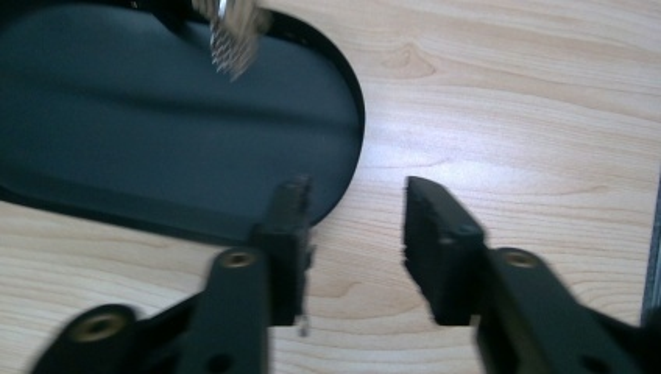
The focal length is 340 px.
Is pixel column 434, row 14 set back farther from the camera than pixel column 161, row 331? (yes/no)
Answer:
yes
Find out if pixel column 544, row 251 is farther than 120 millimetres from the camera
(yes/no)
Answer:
yes
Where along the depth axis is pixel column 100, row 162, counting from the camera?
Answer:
241 millimetres
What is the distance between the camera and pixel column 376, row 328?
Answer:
234 millimetres
